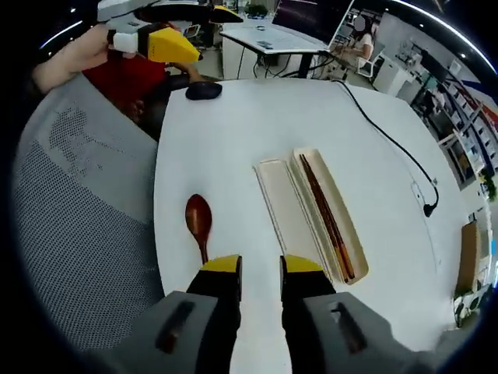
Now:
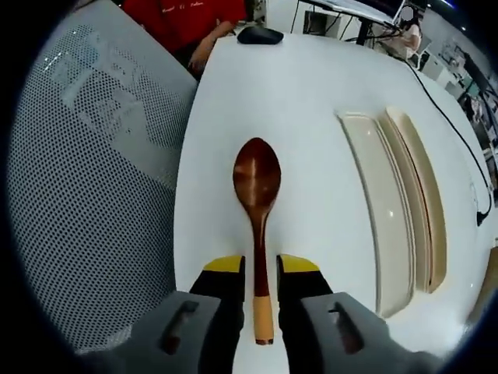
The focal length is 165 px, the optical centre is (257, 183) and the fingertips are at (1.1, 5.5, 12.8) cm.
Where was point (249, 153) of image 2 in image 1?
[193, 203]
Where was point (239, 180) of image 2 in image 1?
[188, 220]
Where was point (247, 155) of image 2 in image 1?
[192, 205]
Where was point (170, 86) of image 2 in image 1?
[133, 146]
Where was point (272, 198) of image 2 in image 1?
[208, 231]
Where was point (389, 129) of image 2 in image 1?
[295, 168]
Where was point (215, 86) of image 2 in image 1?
[171, 147]
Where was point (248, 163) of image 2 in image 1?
[193, 210]
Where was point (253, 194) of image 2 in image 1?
[197, 229]
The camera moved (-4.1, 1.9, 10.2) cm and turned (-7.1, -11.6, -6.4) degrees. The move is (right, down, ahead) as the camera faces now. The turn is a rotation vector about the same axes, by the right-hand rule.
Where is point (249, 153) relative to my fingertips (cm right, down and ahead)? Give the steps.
In image 1: (193, 203)
Lens distortion: too large to triangulate
Depth by eye ≈ 14.4 cm
Right of the camera = (x - centre x) · depth / focal length = (249 - 257) · 14.4 / 165 = -0.7 cm
Down from the camera = (y - centre y) · depth / focal length = (153 - 183) · 14.4 / 165 = -2.6 cm
From the fingertips = (right, down, depth) - fingertips = (-0.7, -2.6, 14.4) - (1.1, 5.5, 12.8) = (-1.8, -8.1, 1.6) cm
Would the fingertips close on that exact spot? no
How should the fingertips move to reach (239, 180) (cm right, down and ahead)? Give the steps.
In image 1: (188, 220)
Lens distortion: too large to triangulate
Depth by eye ≈ 14.2 cm
Right of the camera = (x - centre x) · depth / focal length = (239 - 257) · 14.2 / 165 = -1.5 cm
Down from the camera = (y - centre y) · depth / focal length = (180 - 183) · 14.2 / 165 = -0.3 cm
From the fingertips = (right, down, depth) - fingertips = (-1.5, -0.3, 14.2) - (1.1, 5.5, 12.8) = (-2.6, -5.8, 1.4) cm
Would the fingertips close on that exact spot? no
